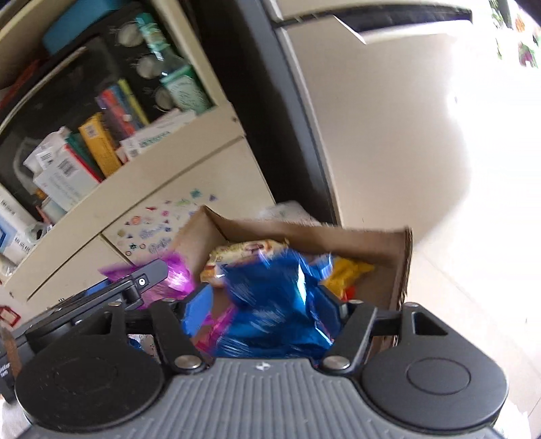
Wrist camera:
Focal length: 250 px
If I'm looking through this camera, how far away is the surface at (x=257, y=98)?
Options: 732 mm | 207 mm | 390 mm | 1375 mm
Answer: 390 mm
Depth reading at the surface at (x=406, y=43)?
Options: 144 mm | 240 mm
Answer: 240 mm
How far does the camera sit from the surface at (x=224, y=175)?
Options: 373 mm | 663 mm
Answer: 373 mm
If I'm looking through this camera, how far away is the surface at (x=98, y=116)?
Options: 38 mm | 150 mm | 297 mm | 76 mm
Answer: 297 mm
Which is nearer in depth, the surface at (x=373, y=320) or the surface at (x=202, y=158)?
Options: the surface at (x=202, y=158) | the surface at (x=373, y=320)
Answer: the surface at (x=373, y=320)
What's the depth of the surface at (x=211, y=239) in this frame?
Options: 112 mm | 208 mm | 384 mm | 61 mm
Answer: 384 mm
